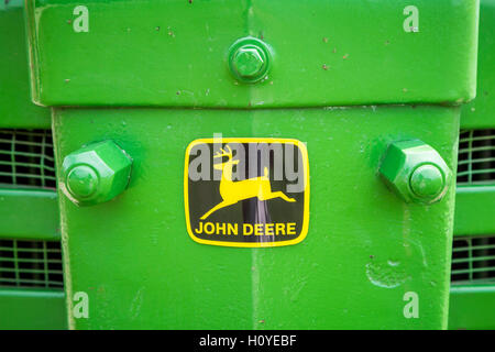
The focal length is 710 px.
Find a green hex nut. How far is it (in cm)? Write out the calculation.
Location: (416, 172)
Opposite edges: (386, 152), (446, 191)
Size in the image = √((446 − 386)² + (191 − 152)²) = 72 px
Real size ≈ 4.2 cm
Distance = focal length × real size ÷ size in the image = 710 × 4.2 ÷ 72 = 41.4 cm
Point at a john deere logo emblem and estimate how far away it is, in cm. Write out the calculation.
Location: (246, 191)
Opposite edges: (184, 188), (308, 195)
Size in the image = √((308 − 184)² + (195 − 188)²) = 124 px
Real size ≈ 7.6 cm
Distance = focal length × real size ÷ size in the image = 710 × 7.6 ÷ 124 = 43.5 cm
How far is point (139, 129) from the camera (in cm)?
44.6
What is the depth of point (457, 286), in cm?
53.9
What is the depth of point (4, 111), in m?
0.51
